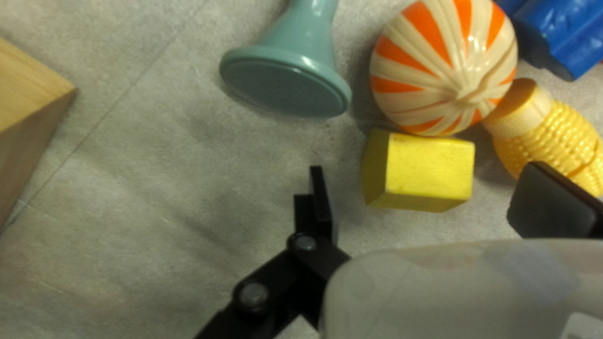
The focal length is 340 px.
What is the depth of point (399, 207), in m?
0.160
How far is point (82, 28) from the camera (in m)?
0.138
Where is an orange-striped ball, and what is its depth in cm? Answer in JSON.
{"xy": [439, 62], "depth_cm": 11.3}
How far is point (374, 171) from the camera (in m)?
0.157
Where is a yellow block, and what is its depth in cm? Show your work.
Pixel: (427, 166)
Edge pixels: (361, 165), (472, 178)
Size in pixels = √((472 − 361)² + (178 − 165)²) = 112 px
Physical size ≈ 5.1 cm
Distance from the camera = focal length × physical size / size in pixels = 340 × 5.1 / 112 = 15.5 cm
